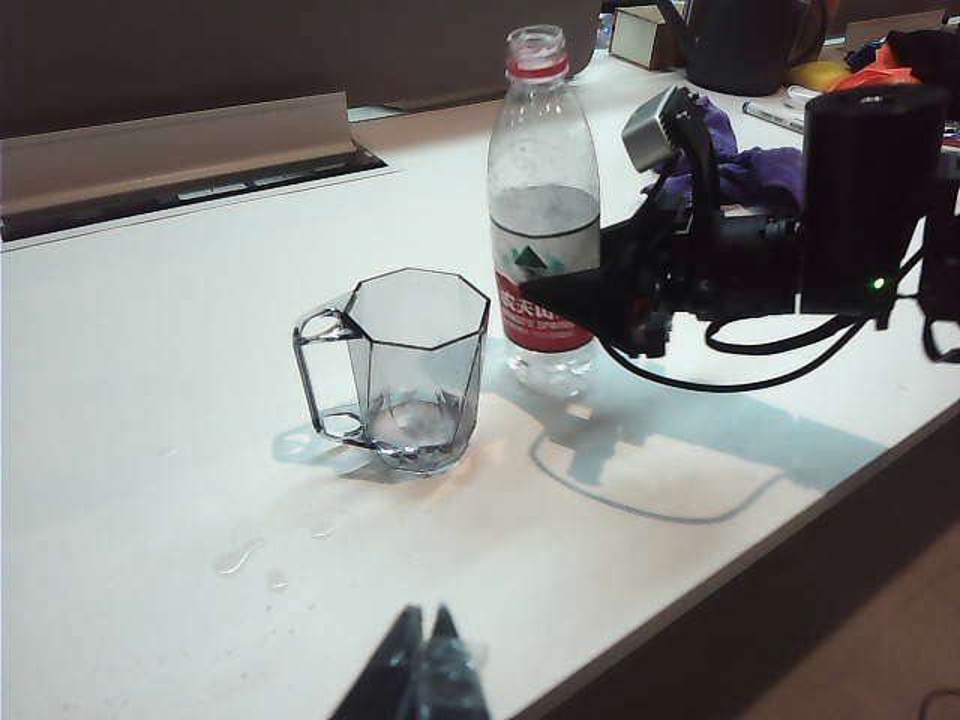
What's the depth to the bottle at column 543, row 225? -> About 37.9 cm.
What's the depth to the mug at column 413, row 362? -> About 34.8 cm.
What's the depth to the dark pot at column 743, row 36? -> About 100.5 cm.
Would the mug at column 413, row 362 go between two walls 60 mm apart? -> No.
